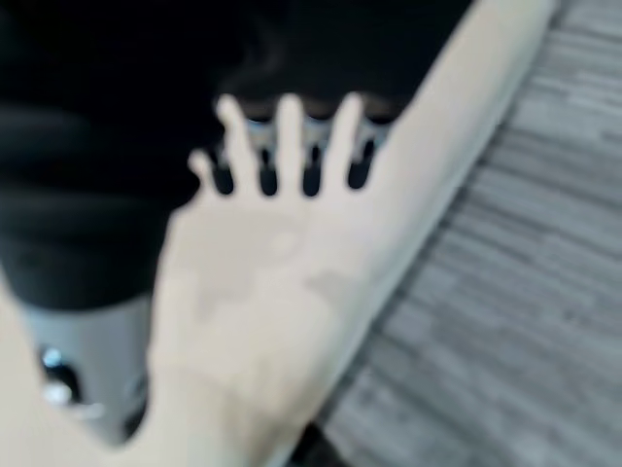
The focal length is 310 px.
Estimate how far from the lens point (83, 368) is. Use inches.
3.3 inches.
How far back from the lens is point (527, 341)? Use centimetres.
58.4 centimetres.
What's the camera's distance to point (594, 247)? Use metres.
0.632 metres.
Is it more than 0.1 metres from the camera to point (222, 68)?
No.
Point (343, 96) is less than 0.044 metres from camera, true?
No.
